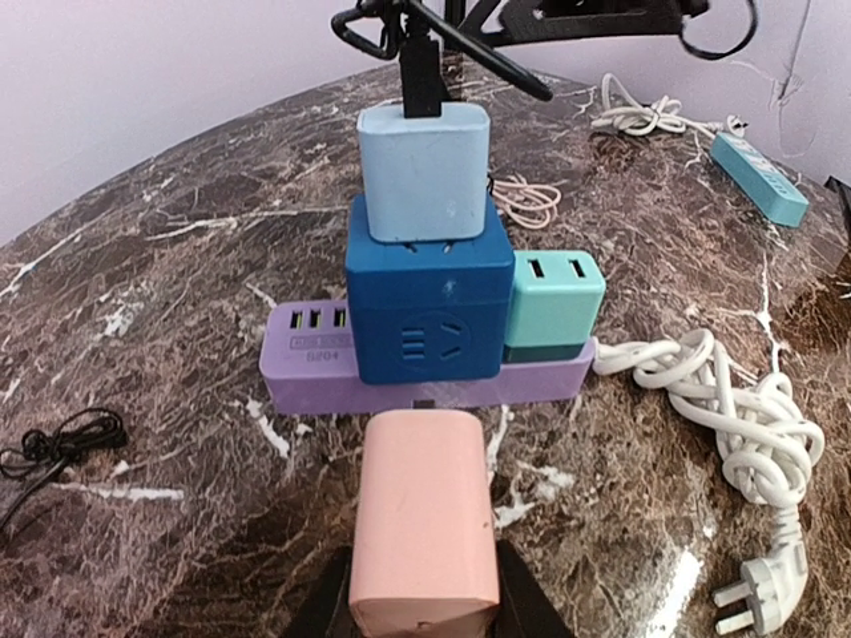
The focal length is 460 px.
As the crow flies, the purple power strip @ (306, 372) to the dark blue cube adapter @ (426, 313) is 0.066 metres.
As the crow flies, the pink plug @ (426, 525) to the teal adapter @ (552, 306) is 0.121 metres.
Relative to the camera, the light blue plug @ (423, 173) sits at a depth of 0.141 metres.
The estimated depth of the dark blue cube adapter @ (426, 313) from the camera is 0.164 metres.
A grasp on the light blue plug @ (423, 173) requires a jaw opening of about 0.041 metres.
